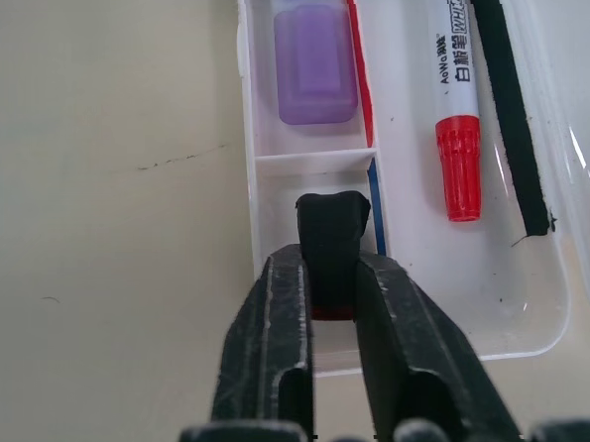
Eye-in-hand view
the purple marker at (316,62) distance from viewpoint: 0.120 meters
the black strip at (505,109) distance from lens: 0.123 meters
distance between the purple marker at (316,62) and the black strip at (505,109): 0.062 meters
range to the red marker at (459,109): 0.119 meters
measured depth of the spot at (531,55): 0.128 meters
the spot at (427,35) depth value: 0.135 meters
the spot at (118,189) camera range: 0.127 meters
